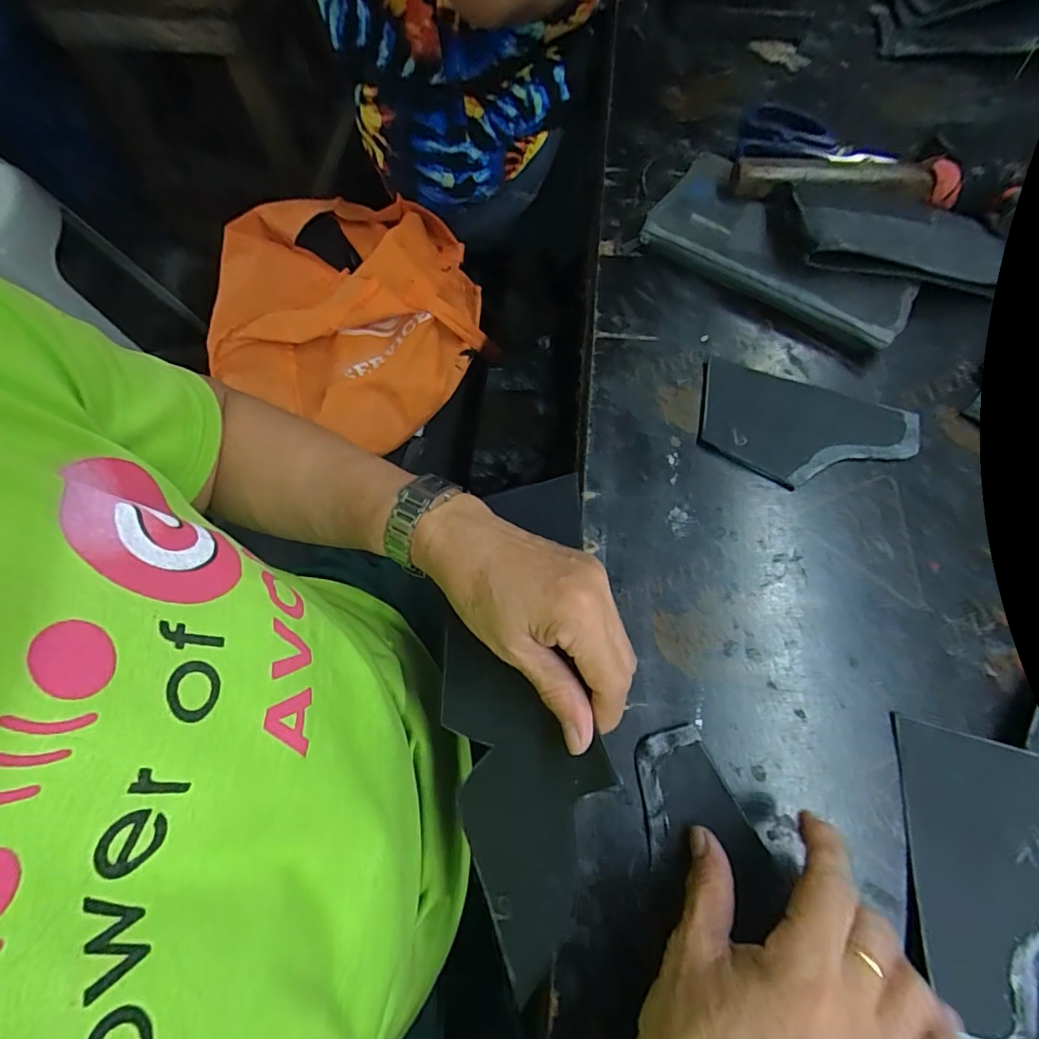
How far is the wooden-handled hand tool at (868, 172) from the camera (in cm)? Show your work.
Edges: (732, 171), (961, 184)
True span across the view: about 17.8 cm
Span in pixels = sqrt((961 - 732)^2 + (184 - 171)^2) = 229 px
Focal length: about 520 px
Depth = focal length * true span / span in pixels = 520 * 17.8 / 229 = 40.4 cm
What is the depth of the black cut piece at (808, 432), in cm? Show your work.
Edges: (703, 390), (919, 452)
True span across the view: about 15.6 cm
Span in pixels = sqrt((919 - 703)^2 + (452 - 390)^2) = 225 px
Depth = focal length * true span / span in pixels = 520 * 15.6 / 225 = 36.1 cm
